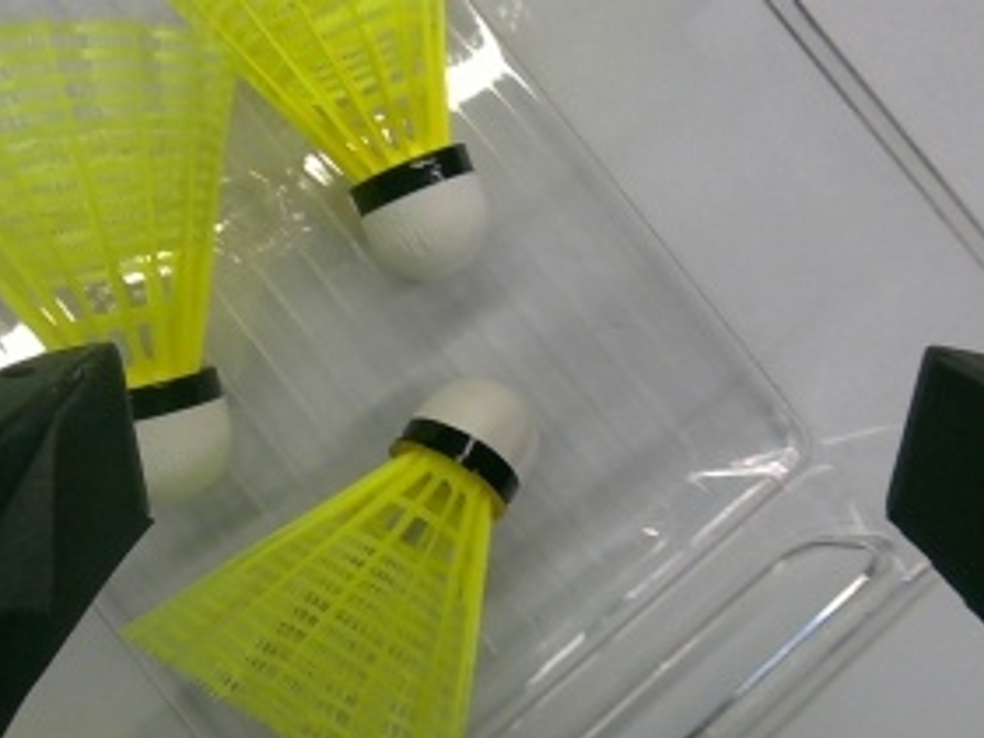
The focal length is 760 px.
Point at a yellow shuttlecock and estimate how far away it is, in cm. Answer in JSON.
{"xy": [43, 124], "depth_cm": 11.6}
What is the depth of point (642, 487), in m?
0.180
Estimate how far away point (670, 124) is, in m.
0.192
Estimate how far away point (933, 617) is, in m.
0.187
